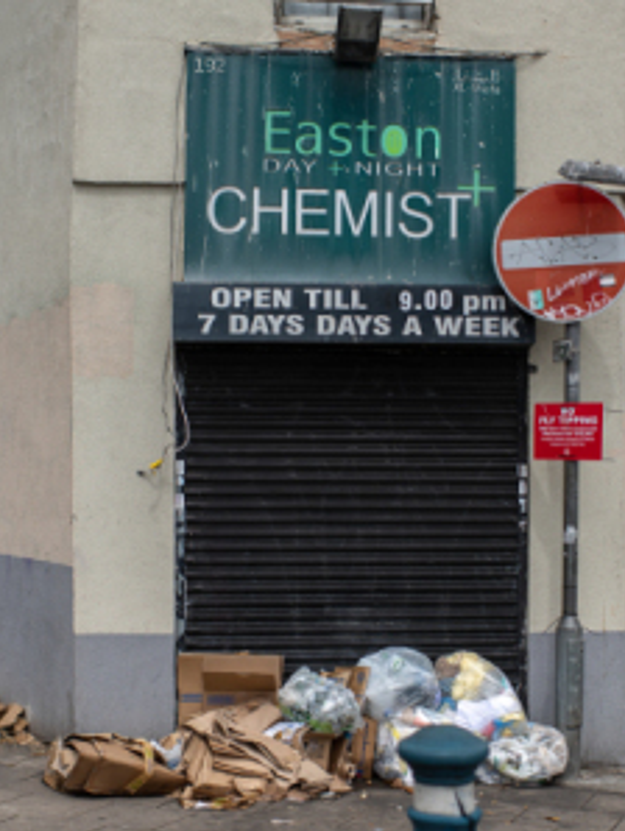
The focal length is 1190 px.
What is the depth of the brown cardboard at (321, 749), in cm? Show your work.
Endpoints: (302, 750), (344, 750)
Physical size ≈ 22.8 cm
Apparent size = 344 − 302 = 42 px
Depth = focal length × physical size / apparent size = 1190 × 22.8 / 42 = 646.0 cm
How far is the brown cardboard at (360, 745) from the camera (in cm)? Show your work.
Endpoints: (366, 717), (357, 779)
Physical size ≈ 34.9 cm
Apparent size = √((366 − 357)² + (779 − 717)²) = 63 px
Depth = focal length × physical size / apparent size = 1190 × 34.9 / 63 = 659.2 cm
